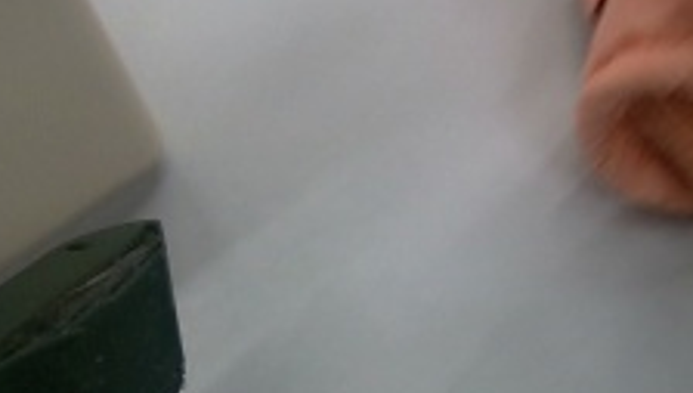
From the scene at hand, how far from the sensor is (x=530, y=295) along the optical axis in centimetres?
12.3

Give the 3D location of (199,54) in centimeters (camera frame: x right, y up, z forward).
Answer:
(-3.0, 2.9, 15.0)

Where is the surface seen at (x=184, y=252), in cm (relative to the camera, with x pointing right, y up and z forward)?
(-2.9, -1.1, 12.9)

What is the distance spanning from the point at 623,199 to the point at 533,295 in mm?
30

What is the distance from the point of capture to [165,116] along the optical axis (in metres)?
0.142

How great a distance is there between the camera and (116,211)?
0.132m

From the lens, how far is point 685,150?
11.6 centimetres

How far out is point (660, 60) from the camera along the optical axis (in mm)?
109

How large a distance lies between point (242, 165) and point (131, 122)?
0.021m

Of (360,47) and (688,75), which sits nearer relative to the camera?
(688,75)

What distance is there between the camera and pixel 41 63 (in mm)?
110

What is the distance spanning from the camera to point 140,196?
0.135 meters

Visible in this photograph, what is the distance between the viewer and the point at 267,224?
0.130 m

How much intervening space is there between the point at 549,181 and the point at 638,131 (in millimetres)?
22

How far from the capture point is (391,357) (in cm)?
11.7

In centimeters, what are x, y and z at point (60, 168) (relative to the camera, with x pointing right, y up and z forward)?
(-4.2, 0.4, 11.0)

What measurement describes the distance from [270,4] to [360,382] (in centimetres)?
8.7

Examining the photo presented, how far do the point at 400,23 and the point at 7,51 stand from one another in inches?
3.15

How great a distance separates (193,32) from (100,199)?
0.052 meters
